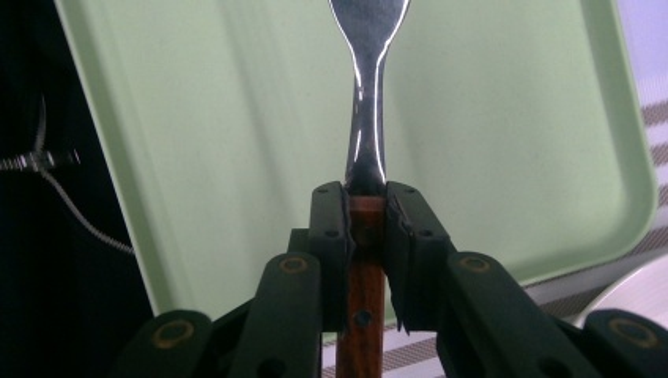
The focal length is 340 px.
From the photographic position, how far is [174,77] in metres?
0.181

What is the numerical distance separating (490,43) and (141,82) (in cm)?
18.9

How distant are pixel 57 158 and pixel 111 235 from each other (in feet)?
0.174

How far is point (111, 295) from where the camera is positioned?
0.654 ft

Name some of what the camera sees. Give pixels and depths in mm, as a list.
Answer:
- tray [511,118]: 187 mm

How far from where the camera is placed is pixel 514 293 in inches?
2.40

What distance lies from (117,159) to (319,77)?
11.3cm

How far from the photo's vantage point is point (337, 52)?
18.3 cm

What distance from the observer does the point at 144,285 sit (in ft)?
0.654

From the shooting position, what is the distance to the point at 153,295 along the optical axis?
18.0 cm

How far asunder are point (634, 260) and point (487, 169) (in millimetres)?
95

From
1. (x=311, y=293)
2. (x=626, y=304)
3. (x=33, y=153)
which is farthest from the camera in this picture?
(x=33, y=153)

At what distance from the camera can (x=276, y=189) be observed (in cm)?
18.7

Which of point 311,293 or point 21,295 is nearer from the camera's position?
point 311,293

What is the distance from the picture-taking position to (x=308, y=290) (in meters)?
0.062

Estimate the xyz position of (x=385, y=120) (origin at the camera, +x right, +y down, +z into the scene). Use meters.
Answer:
(0.028, -0.037, 0.186)

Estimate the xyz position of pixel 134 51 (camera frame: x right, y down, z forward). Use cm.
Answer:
(-10.5, -7.3, 18.0)

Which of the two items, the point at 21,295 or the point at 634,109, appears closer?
the point at 634,109
